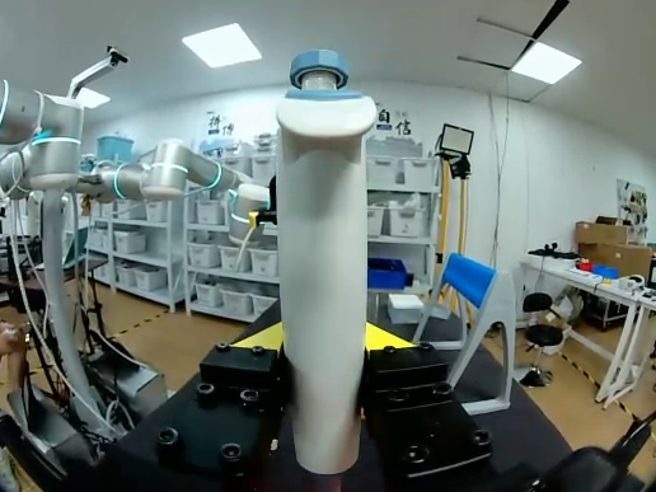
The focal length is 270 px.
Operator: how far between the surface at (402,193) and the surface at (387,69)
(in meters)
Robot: ~1.32 m.
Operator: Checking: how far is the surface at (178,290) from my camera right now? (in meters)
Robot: ~2.70 m.
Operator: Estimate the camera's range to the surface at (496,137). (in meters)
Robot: ~2.37 m.
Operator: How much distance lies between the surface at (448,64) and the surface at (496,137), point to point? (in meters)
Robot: ~0.99 m.
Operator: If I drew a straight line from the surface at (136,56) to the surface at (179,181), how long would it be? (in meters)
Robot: ~2.42 m.
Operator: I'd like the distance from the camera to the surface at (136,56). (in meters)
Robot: ~1.65 m.
